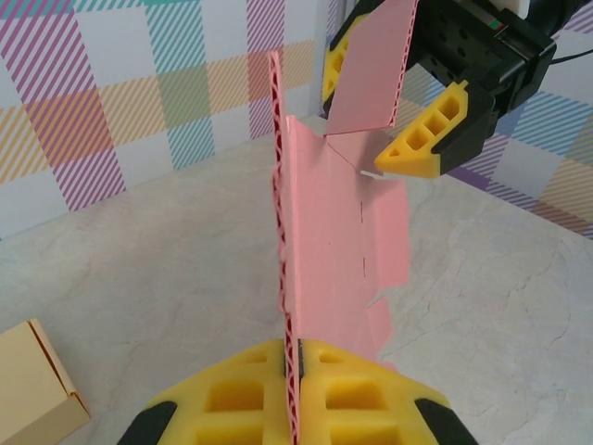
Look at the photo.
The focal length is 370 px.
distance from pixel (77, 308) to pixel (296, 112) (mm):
576
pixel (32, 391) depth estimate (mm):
298
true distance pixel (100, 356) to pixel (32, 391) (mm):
73
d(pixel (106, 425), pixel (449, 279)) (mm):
417
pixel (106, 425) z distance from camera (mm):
319
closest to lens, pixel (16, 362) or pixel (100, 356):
pixel (16, 362)
